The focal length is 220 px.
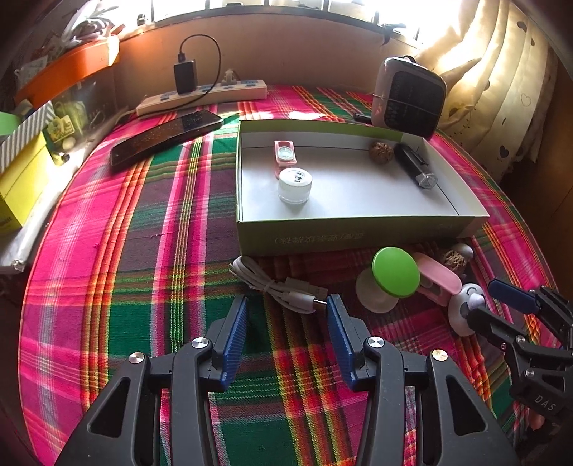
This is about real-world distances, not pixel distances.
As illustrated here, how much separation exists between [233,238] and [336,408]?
131 mm

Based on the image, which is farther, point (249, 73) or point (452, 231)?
point (249, 73)

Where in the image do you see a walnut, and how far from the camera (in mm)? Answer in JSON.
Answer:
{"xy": [380, 152], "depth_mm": 217}

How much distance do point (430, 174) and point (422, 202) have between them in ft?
0.125

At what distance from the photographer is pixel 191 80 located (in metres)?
0.296

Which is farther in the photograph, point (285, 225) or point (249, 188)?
point (249, 188)

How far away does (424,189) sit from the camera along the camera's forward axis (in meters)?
0.217

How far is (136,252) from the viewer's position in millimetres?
143

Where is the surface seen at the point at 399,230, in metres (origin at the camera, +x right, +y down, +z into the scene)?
(0.081, -0.010, 0.143)

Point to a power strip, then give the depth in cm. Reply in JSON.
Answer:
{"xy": [239, 92], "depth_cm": 32.5}

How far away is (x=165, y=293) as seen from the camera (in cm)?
12.8

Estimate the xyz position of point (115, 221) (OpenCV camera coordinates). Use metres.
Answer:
(-0.158, -0.020, 0.158)

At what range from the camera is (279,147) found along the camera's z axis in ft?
0.663

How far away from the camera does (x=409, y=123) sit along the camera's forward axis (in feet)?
0.865

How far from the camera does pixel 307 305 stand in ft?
0.406

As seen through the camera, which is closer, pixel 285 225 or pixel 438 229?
pixel 285 225

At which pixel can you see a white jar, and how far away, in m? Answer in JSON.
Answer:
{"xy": [294, 185], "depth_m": 0.164}

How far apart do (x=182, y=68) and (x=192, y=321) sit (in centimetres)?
41.3

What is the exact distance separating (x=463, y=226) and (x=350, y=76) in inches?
19.90

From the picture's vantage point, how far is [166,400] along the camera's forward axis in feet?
0.290

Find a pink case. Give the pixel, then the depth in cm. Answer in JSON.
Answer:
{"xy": [285, 155], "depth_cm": 18.4}

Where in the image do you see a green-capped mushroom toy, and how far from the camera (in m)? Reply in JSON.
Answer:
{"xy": [394, 272], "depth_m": 0.115}

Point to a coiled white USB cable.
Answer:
(283, 287)
